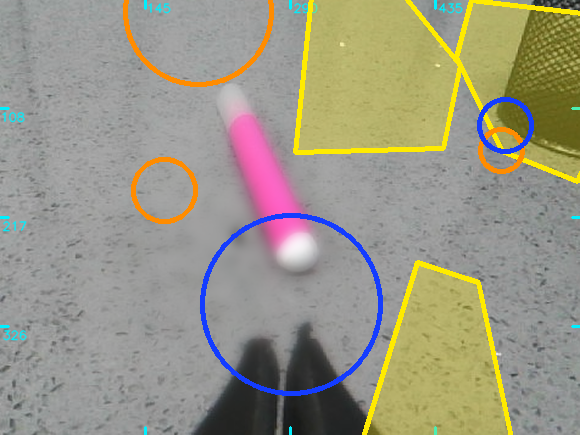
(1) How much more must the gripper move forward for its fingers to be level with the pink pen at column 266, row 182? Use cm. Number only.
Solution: 12.8
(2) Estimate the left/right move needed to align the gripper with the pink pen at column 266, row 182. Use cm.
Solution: 0.5 to the left
